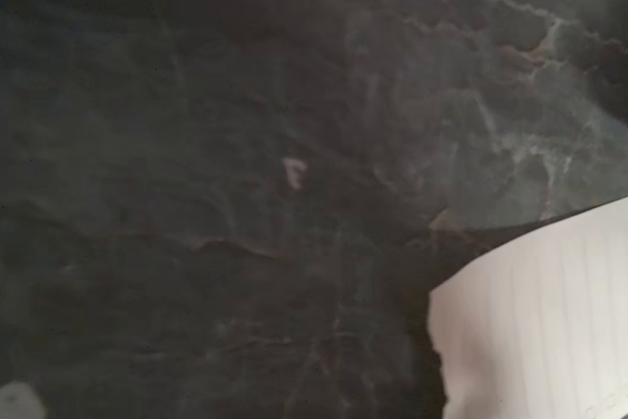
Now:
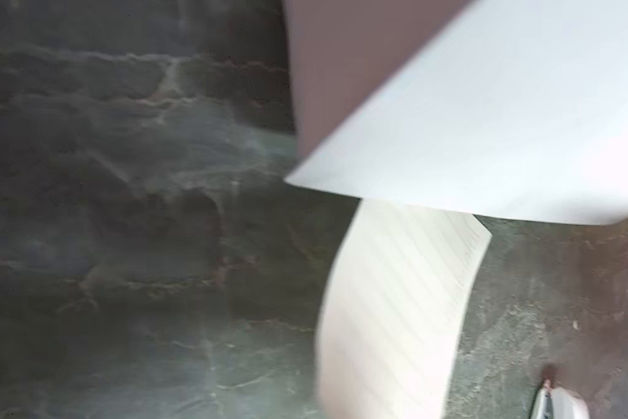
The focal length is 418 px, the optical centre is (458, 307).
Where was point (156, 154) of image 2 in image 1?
[519, 110]
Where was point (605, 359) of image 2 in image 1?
out of view
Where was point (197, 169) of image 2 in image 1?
[544, 135]
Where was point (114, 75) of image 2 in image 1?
[511, 23]
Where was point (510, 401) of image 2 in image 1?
out of view
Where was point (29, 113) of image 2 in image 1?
[444, 42]
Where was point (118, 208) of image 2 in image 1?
[478, 155]
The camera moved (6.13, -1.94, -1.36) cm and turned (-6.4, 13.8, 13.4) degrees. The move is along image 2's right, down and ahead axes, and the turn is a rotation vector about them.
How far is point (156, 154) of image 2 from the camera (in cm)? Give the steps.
Same point in image 1: (519, 110)
Lens distortion: small, but non-square pixels can throw off triangulation
Depth ≈ 11.5 cm
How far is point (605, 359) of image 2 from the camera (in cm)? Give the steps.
Same point in image 1: out of view, so can't triangulate
Depth ≈ 34.1 cm
